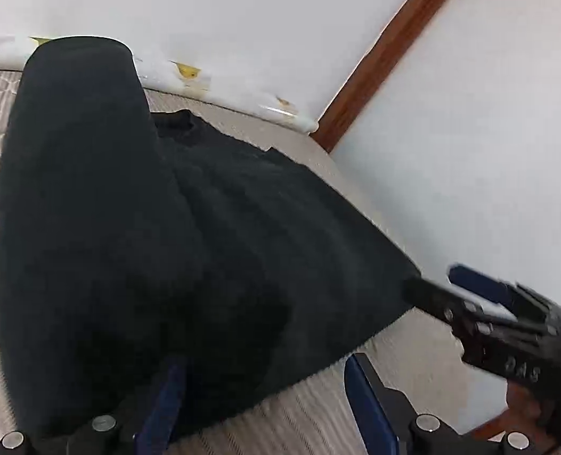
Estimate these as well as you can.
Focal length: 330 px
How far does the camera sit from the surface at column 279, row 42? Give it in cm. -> 58.8 cm.
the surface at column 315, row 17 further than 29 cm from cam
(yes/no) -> Yes.
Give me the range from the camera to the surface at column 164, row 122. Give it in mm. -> 380 mm.
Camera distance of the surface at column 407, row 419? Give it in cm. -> 7.4 cm.
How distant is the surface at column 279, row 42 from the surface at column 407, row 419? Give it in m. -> 0.668 m.
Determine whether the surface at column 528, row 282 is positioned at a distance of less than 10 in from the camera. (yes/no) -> No.
